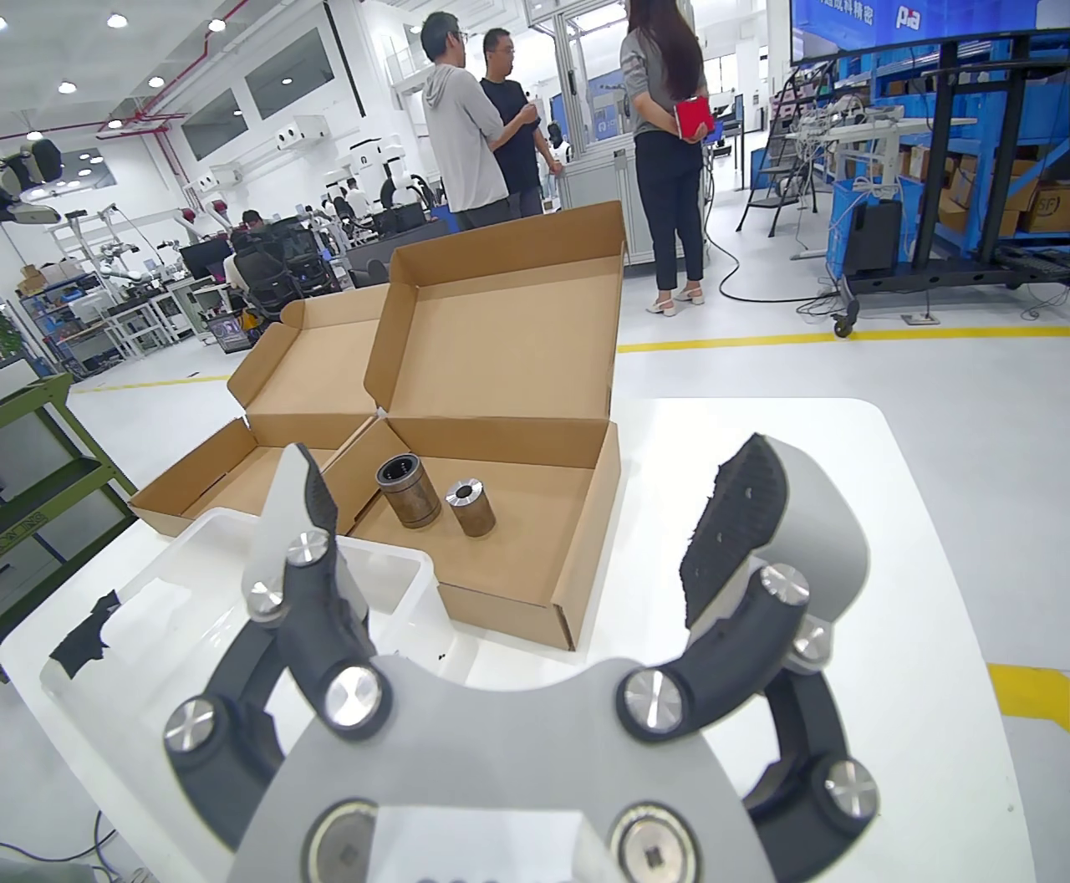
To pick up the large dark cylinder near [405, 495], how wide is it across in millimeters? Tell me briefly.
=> About 48 millimeters across.
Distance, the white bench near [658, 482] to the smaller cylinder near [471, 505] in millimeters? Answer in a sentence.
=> I'd say 199 millimeters.
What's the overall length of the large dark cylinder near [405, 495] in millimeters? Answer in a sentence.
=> It's 84 millimeters long.
